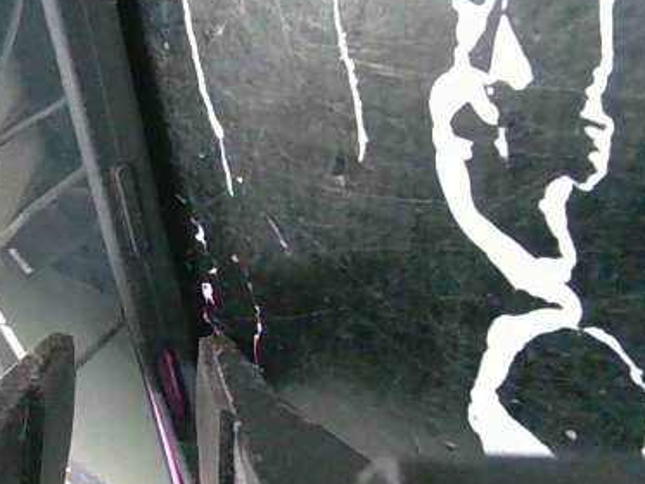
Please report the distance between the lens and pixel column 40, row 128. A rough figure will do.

0.12 meters

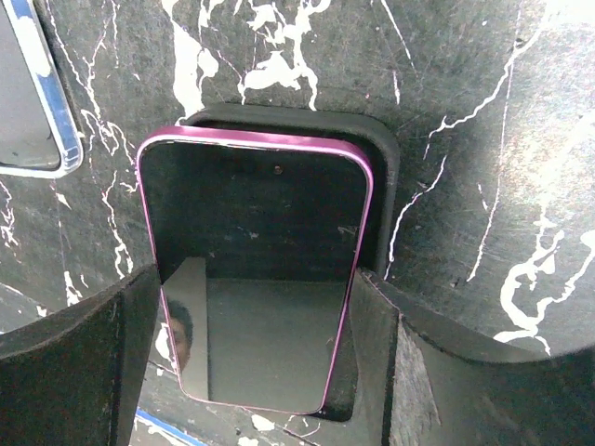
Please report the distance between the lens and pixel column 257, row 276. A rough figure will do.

0.15 meters

